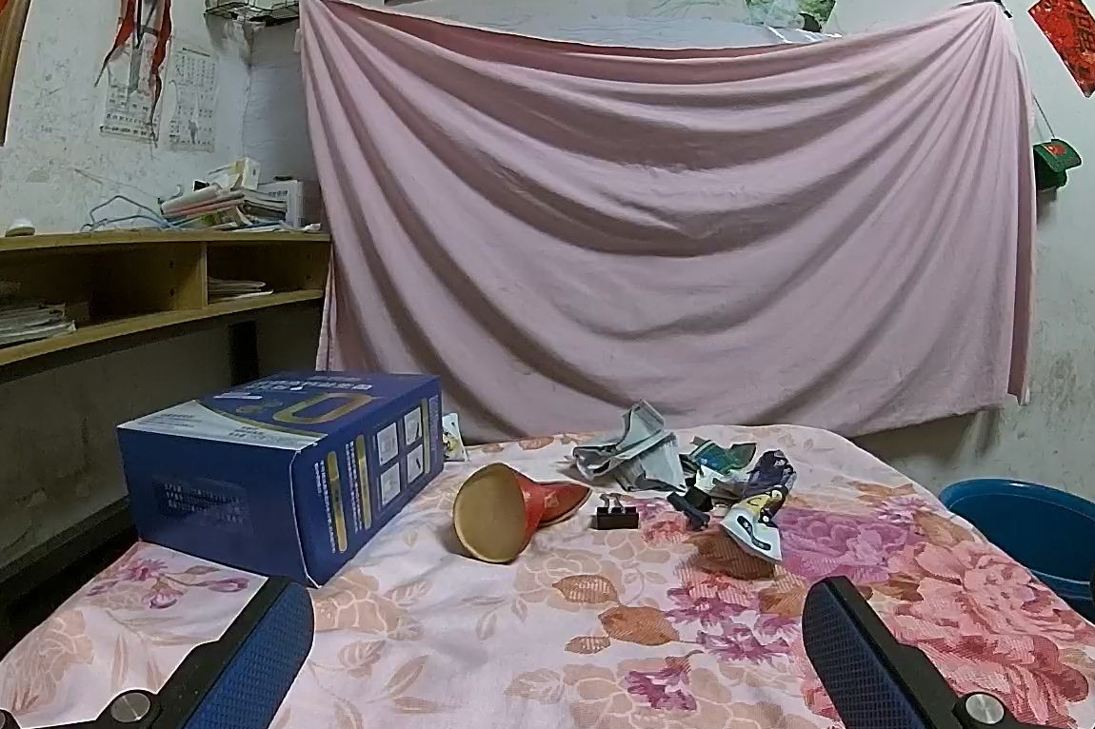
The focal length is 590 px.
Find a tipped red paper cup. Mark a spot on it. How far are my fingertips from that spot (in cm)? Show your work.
Where the fingertips would meet: at (549, 568), depth ~ 13.1 cm
Tipped red paper cup: at (507, 512), depth ~ 29.3 cm
Forward = object depth - fingertip depth = 29.3 - 13.1 = 16.2 cm
Right of the fingertips ~ -2.2 cm
Down from the fingertips ~ 1.4 cm
Straight-line distance = sqrt(forward**2 + right**2 + down**2) = sqrt(16.2**2 + (-2.2)**2 + 1.4**2) = 16.4 cm
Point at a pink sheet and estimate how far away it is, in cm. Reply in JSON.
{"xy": [673, 212], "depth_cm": 120.0}
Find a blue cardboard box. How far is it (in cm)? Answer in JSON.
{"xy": [283, 479], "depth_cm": 24.7}
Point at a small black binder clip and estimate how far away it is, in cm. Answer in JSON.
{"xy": [613, 514], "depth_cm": 34.2}
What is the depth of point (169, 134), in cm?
102.8
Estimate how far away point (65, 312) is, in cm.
58.1
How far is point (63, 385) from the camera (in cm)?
84.5
